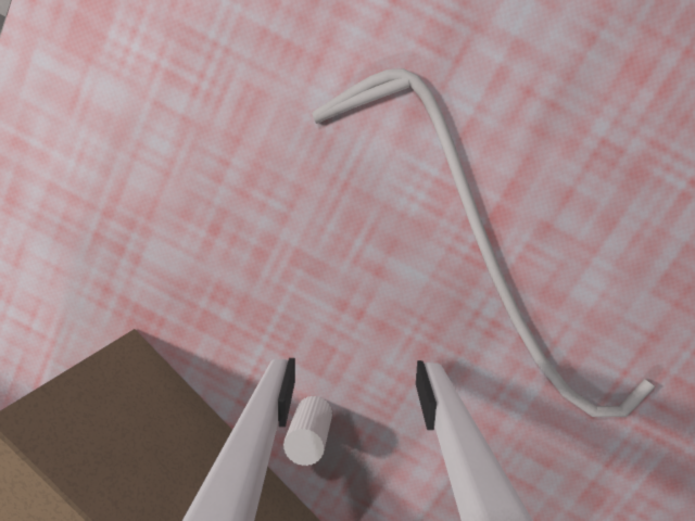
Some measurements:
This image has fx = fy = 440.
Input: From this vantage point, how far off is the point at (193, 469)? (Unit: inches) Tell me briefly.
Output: The camera sees the point at (193, 469) at a depth of 6.9 inches.
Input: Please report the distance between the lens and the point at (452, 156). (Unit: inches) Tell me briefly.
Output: Measured from the camera, the point at (452, 156) is 6.7 inches away.
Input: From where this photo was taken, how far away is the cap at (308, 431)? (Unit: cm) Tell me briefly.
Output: The estimated depth of the cap at (308, 431) from the camera is 17.6 centimetres.
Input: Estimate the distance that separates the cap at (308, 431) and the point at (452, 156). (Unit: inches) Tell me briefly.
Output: Going straight from the cap at (308, 431) to the point at (452, 156) covers 4.8 inches.
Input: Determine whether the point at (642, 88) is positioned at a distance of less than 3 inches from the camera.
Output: No.
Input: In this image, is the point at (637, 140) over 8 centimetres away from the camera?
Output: Yes.
